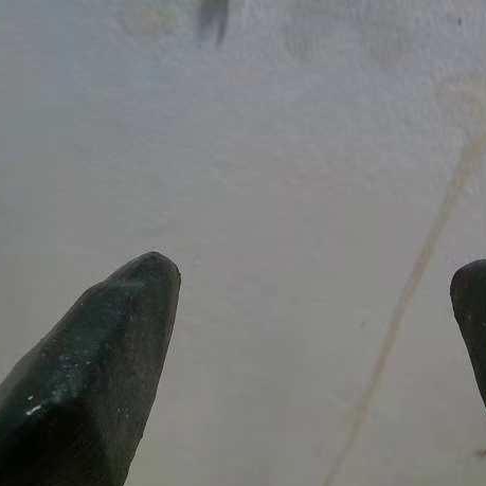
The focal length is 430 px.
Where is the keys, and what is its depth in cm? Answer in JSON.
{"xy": [214, 18], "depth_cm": 27.4}
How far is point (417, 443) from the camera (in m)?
0.43
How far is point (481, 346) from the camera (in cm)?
8.8
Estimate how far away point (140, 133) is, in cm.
33.4
